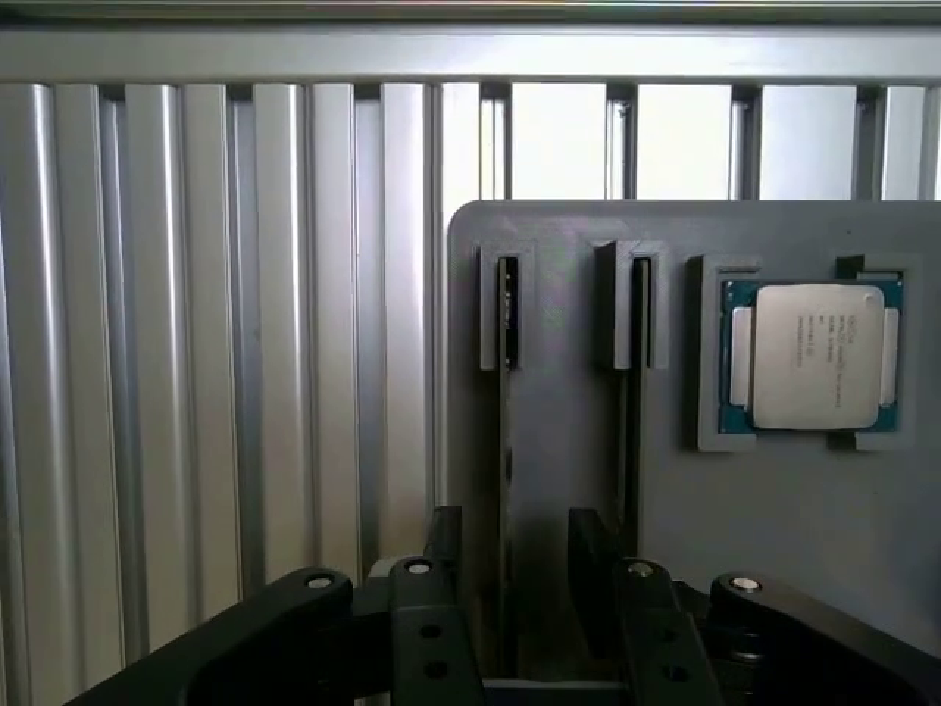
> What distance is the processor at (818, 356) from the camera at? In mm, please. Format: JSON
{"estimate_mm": 166}
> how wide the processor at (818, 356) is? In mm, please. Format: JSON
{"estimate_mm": 52}
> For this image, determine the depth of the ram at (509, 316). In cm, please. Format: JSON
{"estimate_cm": 16.3}
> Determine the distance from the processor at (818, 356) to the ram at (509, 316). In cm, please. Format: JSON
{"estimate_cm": 9.0}
